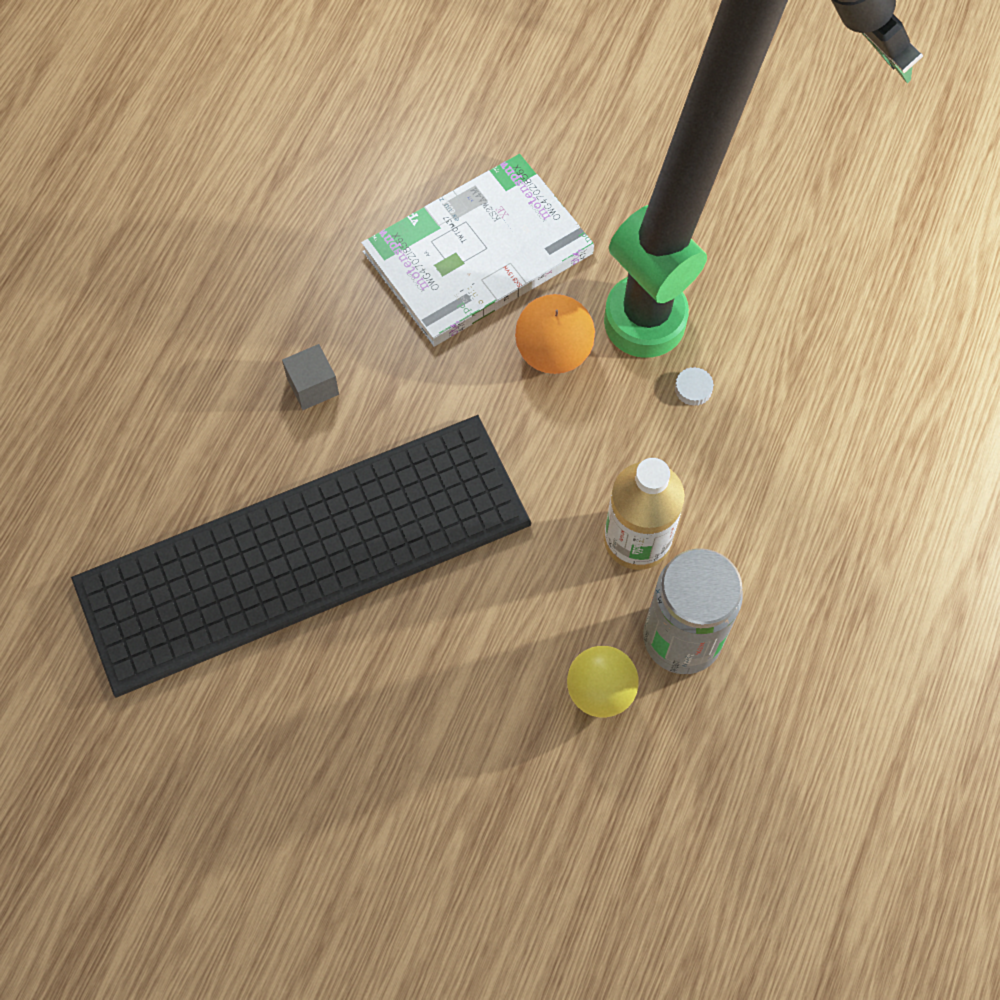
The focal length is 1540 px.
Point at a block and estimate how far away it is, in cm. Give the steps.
Location: (310, 376)
Endpoints: (300, 352), (321, 401)
Apparent size = √((321 − 300)² + (401 − 352)²) = 53 px
Physical size ≈ 5.4 cm
Distance = focal length × physical size ÷ apparent size = 1540 × 5.4 ÷ 53 = 156.9 cm
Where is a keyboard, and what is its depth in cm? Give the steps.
Location: (297, 554)
Endpoints: (93, 637), (506, 472)
Apparent size = √((506 − 93)² + (637 − 472)²) = 445 px
Physical size ≈ 43.2 cm
Distance = focal length × physical size ÷ apparent size = 1540 × 43.2 ÷ 445 = 149.5 cm
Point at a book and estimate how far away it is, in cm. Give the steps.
Location: (477, 249)
Endpoints: (396, 295), (557, 200)
Apparent size = √((557 − 396)² + (295 − 200)²) = 187 px
Physical size ≈ 20.8 cm
Distance = focal length × physical size ÷ apparent size = 1540 × 20.8 ÷ 187 = 171.3 cm
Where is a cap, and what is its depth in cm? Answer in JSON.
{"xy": [694, 386], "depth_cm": 158.7}
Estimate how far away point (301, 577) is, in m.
1.496
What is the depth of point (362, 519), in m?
1.521
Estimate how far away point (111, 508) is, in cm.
154.2
